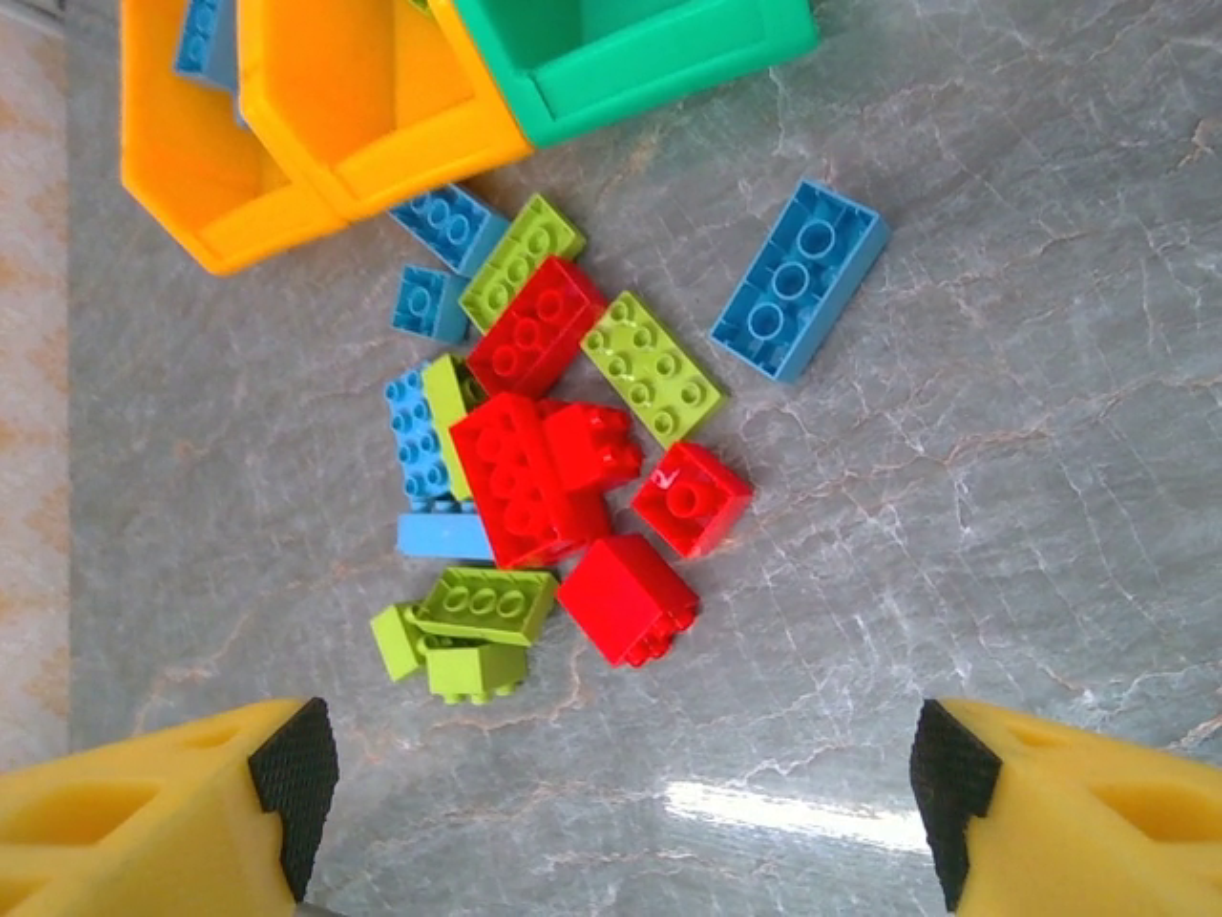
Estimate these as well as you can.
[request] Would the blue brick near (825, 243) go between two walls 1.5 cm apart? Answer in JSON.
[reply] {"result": false}
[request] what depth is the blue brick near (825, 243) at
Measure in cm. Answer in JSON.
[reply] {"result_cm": 26.3}
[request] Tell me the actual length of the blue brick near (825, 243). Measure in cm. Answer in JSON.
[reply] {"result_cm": 6.4}
